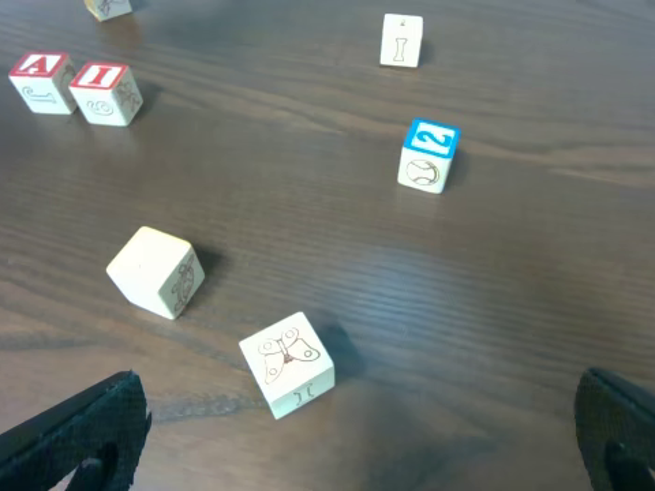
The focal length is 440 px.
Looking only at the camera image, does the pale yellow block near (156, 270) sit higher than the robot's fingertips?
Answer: yes
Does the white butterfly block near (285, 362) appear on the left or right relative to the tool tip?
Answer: left
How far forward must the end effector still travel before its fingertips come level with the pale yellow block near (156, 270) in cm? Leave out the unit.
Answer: 10.6
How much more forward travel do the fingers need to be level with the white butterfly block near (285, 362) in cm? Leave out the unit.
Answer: 7.3
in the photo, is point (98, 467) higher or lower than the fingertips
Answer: lower
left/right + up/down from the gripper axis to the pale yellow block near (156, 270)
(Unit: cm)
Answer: 9.1 left / 2.4 down
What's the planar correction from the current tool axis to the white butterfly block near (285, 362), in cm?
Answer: 2.8 left / 4.9 down
